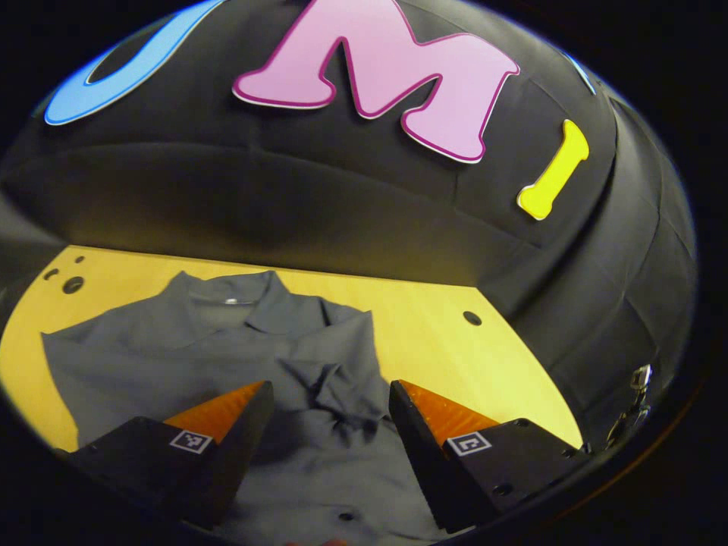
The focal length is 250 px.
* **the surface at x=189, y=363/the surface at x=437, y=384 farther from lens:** The surface at x=437, y=384
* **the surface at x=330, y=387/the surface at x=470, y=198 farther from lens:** The surface at x=470, y=198
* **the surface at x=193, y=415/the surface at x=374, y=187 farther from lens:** The surface at x=374, y=187
